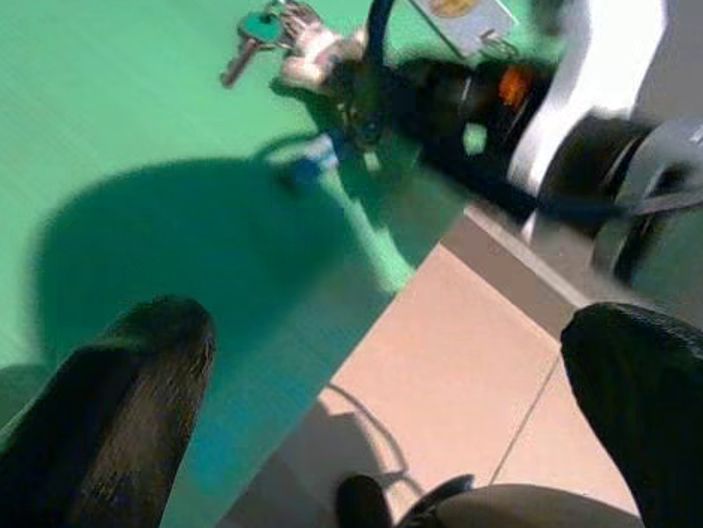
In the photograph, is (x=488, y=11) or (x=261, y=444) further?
(x=488, y=11)

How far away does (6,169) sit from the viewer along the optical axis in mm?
222

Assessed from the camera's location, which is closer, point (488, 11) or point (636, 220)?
point (636, 220)

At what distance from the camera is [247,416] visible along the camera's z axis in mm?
224

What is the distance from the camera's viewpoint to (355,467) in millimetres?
791

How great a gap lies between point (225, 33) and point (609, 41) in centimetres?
16.9

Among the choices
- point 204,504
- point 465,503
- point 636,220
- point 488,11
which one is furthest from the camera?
point 465,503

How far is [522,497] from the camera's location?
0.374 m

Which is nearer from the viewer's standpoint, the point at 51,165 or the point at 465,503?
the point at 51,165

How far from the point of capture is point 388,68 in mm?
214

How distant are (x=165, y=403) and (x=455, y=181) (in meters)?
0.145

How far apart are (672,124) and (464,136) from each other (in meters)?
0.064

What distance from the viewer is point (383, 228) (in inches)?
10.56

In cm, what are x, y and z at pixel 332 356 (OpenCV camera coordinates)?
(-0.7, 3.7, 24.3)

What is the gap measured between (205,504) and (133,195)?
0.393 ft

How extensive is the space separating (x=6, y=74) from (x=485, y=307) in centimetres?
77.0

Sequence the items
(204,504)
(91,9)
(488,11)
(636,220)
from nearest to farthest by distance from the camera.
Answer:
1. (636,220)
2. (204,504)
3. (91,9)
4. (488,11)

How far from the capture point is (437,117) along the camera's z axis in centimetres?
20.2

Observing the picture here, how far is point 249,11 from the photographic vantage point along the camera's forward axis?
285mm

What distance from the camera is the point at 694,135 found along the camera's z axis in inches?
7.15

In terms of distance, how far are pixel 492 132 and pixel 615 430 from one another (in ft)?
0.431

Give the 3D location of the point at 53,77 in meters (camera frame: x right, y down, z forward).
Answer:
(-0.119, -0.074, 0.241)

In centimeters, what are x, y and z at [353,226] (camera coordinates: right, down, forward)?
(0.1, -1.6, 26.4)
